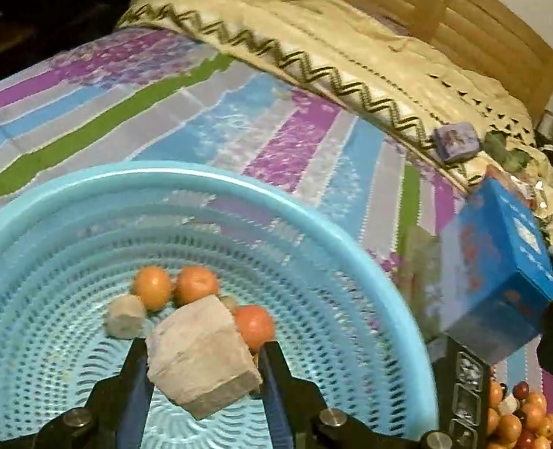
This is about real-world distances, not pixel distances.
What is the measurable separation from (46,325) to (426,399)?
1.008 feet

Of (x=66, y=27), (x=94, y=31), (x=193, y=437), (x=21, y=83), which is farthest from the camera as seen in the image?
(x=94, y=31)

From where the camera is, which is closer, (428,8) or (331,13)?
(331,13)

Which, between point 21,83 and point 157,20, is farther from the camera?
point 157,20

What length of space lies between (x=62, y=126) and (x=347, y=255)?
409mm

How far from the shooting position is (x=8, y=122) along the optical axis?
1.286 ft

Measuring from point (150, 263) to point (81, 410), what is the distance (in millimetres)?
259

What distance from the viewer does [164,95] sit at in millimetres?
546

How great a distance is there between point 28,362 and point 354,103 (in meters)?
0.767

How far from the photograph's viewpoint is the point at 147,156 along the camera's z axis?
438 millimetres

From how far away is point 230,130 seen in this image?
0.552m

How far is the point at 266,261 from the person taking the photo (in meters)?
0.340

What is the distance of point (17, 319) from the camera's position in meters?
0.212

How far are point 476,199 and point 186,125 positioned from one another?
1.345 feet

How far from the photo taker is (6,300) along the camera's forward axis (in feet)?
0.649

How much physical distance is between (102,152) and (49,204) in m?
0.208

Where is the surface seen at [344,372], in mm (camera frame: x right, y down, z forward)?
(64, 128, 295)

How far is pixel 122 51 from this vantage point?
2.141 feet

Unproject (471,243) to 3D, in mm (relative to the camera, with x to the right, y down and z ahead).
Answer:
(208, 15, 340)

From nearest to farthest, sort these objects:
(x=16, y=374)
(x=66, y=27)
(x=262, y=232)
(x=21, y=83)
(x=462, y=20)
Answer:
(x=16, y=374), (x=262, y=232), (x=21, y=83), (x=66, y=27), (x=462, y=20)

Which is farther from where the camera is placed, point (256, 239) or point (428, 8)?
point (428, 8)

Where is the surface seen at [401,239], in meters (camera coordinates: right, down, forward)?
(0.192, 0.020, 0.529)

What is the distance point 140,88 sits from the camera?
0.543m
